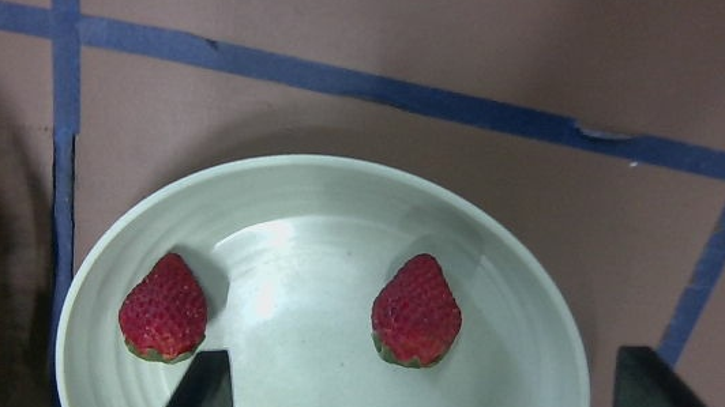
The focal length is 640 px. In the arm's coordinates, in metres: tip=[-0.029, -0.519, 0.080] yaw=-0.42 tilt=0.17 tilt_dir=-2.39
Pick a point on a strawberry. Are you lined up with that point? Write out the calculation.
Strawberry: pixel (164, 312)
Spot straight below the gripper: (425, 248)
Offset right in the image ≈ -0.089 m
Offset up in the image ≈ -0.018 m
Image right, in the arm's axes = (cos(yaw), sin(yaw)) = (cos(-0.42), sin(-0.42)) = (0.913, -0.408)
Image up, in the arm's axes = (-sin(yaw), cos(yaw)) = (0.408, 0.913)
Move = offset right × image right + offset up × image up = -0.089 × (0.913, -0.408) + (-0.018) × (0.408, 0.913) = (-0.089, 0.020) m
Goal = tip + move = (-0.029, -0.519) + (-0.089, 0.020) = (-0.118, -0.499) m
Length of the move = √((-0.089)² + 0.020²) = 0.091 m
Lined up (within 0.02 m)? 0.091 ≥ 0.02, so no
